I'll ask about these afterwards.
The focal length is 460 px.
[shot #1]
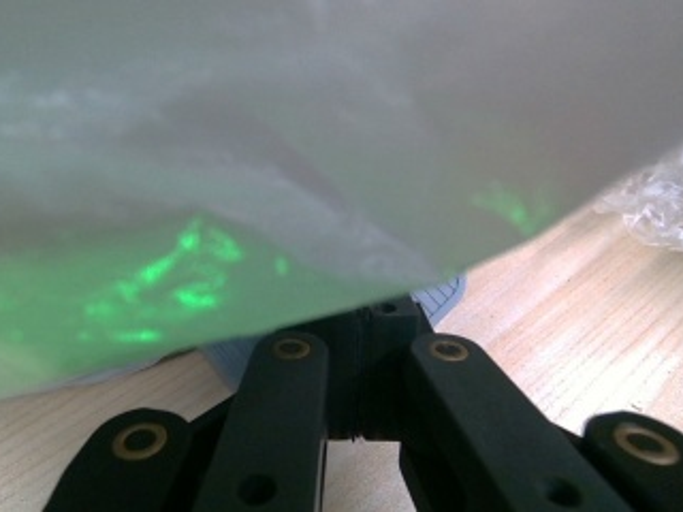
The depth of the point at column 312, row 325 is 8.5 cm.
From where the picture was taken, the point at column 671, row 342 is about 14.4 cm away.
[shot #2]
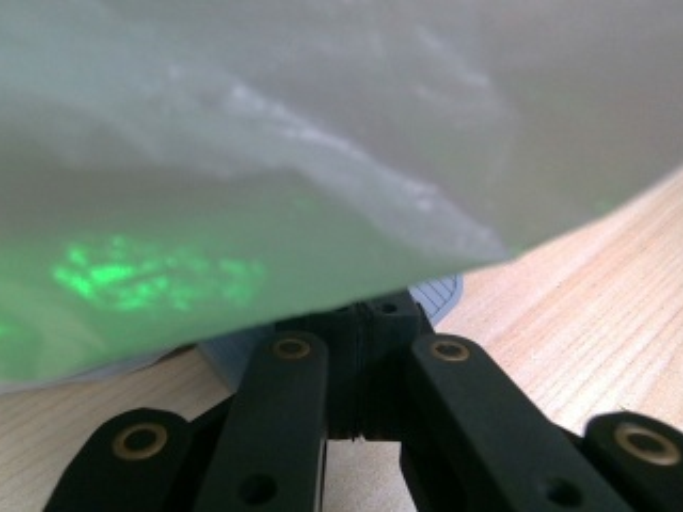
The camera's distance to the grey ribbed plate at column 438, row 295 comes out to 12.2 cm.
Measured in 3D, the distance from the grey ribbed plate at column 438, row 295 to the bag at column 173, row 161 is 7.5 cm.
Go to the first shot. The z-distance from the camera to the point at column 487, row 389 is 6.3 cm.
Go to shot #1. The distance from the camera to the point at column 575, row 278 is 15.0 cm.
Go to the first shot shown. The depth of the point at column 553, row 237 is 15.8 cm.
